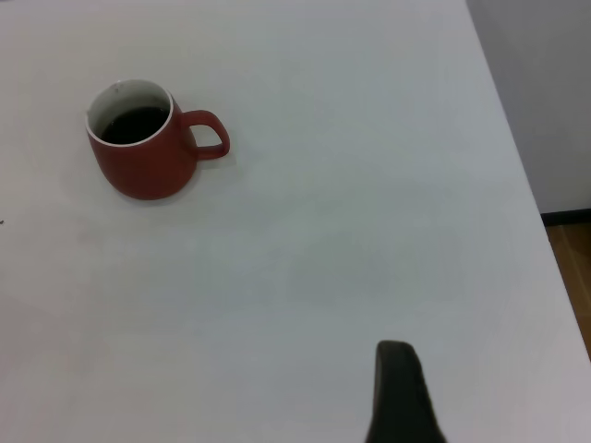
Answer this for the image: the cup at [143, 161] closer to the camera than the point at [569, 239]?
yep

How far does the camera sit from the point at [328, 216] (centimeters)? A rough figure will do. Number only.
54

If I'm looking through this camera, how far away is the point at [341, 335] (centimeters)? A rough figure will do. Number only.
48

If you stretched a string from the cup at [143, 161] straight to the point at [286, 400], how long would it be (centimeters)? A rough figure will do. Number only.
24

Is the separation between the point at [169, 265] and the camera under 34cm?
nope

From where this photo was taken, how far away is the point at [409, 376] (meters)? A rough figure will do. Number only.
0.11

